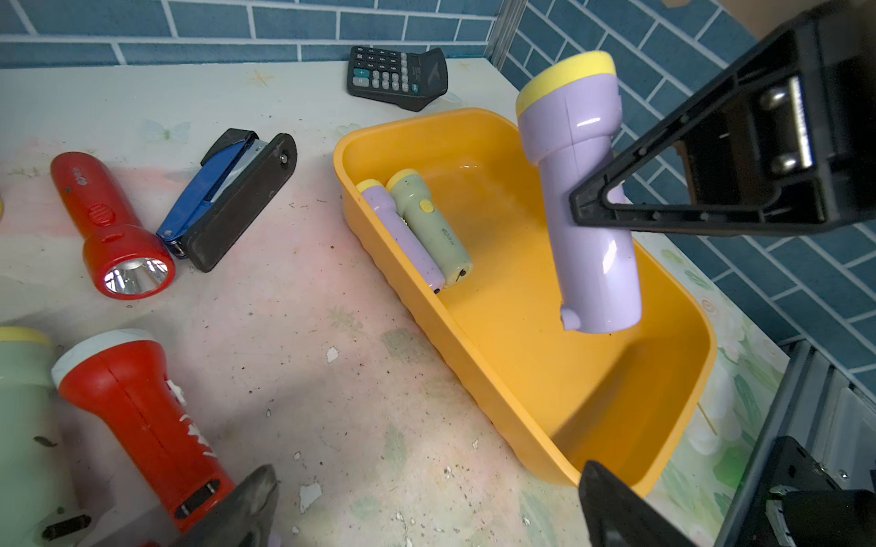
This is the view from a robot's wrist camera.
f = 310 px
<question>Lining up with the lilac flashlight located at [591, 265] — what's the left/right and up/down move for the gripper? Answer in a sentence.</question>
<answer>Lining the jaws up with the lilac flashlight located at [591, 265] requires a translation of 8.1 cm to the right and 3.0 cm up.</answer>
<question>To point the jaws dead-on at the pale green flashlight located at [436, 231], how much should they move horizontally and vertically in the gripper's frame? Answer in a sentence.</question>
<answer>Getting the TCP in line with the pale green flashlight located at [436, 231] takes 0.8 cm to the right and 0.2 cm up.</answer>
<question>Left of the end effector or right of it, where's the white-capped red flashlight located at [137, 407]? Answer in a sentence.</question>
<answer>Relative to my fingers, the white-capped red flashlight located at [137, 407] is on my left.</answer>
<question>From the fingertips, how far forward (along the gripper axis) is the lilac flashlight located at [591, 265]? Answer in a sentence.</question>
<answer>The forward distance from the fingertips along the gripper's axis to the lilac flashlight located at [591, 265] is 8.0 cm.</answer>
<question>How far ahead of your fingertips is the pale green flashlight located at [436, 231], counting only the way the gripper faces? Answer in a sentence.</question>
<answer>The forward distance from the fingertips along the gripper's axis to the pale green flashlight located at [436, 231] is 22.9 cm.</answer>
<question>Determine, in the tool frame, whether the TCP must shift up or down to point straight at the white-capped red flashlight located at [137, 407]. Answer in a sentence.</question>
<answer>To aim directly at the white-capped red flashlight located at [137, 407], the end effector must shift, in its own frame, down.</answer>
